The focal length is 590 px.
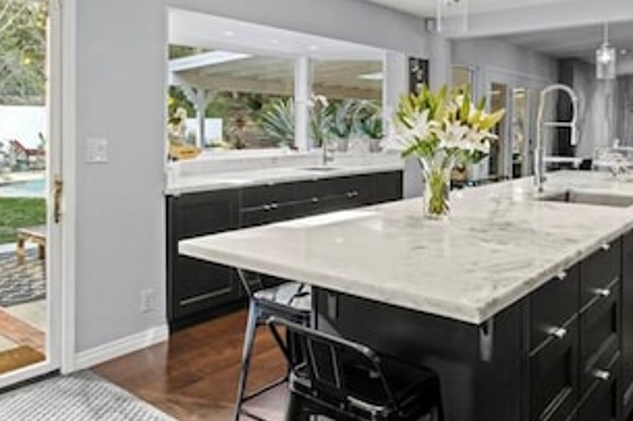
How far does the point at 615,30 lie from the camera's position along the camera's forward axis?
7.40 m

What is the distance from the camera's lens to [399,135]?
239 centimetres

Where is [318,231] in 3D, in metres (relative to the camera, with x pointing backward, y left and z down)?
(-2.15, 0.00, 0.07)

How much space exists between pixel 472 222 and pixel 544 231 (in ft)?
0.98

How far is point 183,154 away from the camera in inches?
165

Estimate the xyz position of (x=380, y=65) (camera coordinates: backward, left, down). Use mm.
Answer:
(-6130, -658, -1542)

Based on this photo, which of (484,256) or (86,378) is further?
(86,378)

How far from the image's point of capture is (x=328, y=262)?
5.48 ft

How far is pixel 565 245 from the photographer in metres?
1.93

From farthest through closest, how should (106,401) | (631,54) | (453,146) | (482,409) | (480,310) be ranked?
(631,54), (106,401), (453,146), (482,409), (480,310)

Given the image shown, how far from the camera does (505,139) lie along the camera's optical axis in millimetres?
8318

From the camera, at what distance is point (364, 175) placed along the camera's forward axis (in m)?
5.24

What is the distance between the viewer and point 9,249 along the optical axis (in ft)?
9.72

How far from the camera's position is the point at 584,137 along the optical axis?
1172 cm

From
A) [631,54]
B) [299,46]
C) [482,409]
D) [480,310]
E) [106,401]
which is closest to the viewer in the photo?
[480,310]

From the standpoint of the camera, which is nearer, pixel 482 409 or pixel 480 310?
pixel 480 310

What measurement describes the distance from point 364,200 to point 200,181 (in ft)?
5.82

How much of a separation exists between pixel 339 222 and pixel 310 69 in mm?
3337

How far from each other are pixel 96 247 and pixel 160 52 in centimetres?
122

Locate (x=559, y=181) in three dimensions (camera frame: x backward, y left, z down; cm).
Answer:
(-417, -163, -22)

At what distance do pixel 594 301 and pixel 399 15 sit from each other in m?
4.43

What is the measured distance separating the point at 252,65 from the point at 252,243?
3.38 m

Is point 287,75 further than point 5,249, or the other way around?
point 287,75
